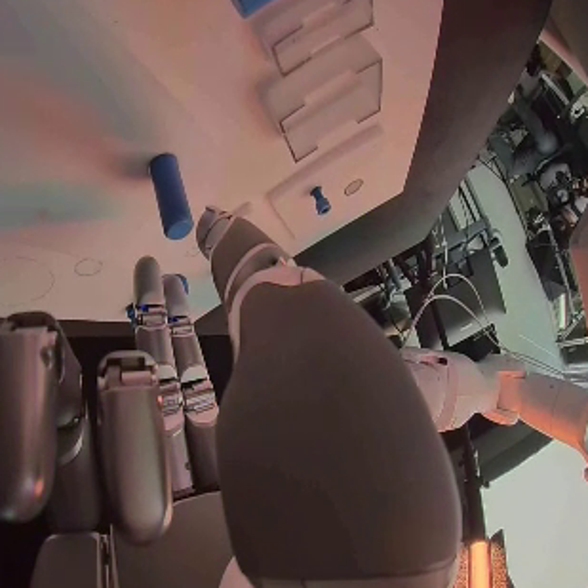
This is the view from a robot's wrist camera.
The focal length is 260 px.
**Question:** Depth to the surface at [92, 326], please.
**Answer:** About 0.248 meters from the camera.

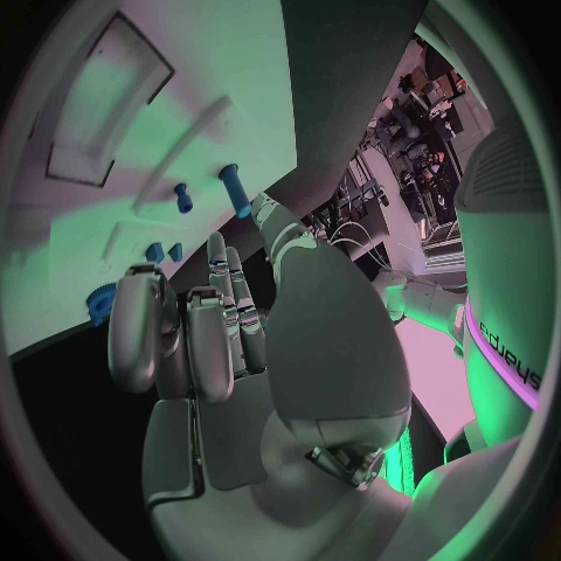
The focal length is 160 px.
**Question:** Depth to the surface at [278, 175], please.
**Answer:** About 0.227 meters from the camera.

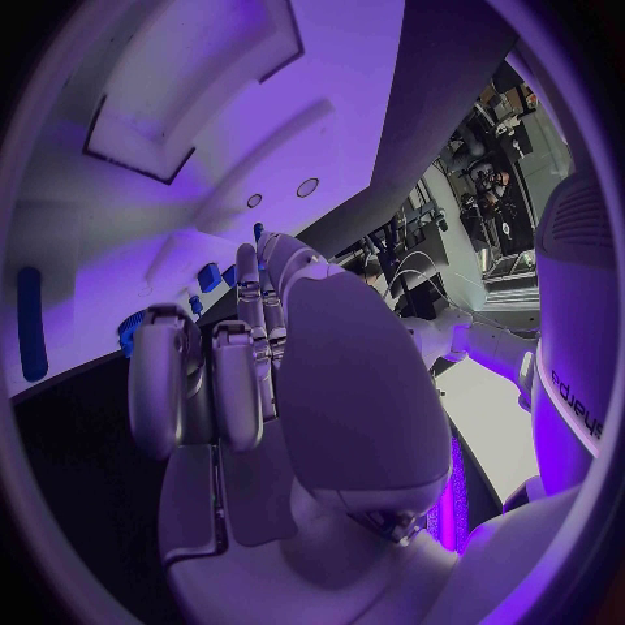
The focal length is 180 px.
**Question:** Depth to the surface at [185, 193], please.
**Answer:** About 0.081 meters from the camera.

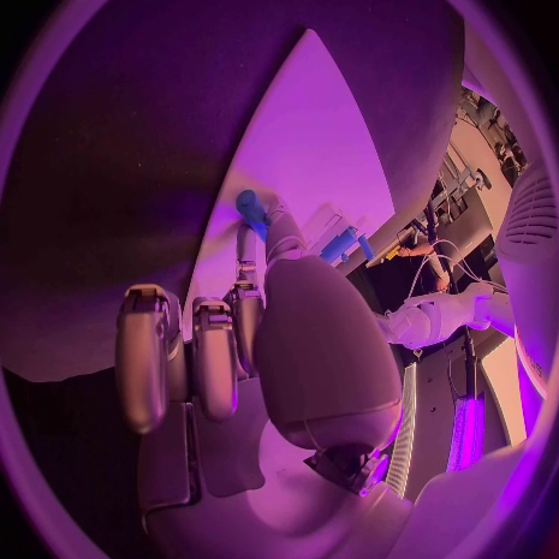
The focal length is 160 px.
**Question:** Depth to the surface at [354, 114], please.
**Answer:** About 0.081 meters from the camera.

